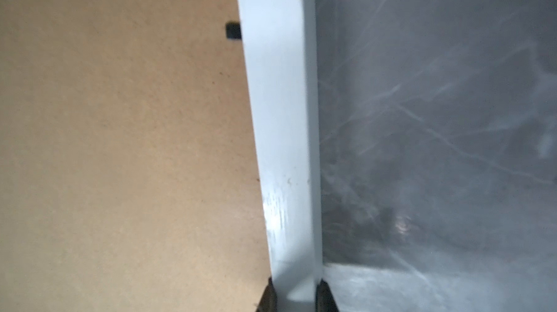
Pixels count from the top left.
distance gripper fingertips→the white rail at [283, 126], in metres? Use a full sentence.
The straight-line distance between the gripper tips and the white rail at [283, 126] is 0.072 metres.
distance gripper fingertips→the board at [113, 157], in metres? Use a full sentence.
The straight-line distance between the gripper tips and the board at [113, 157] is 0.113 metres.
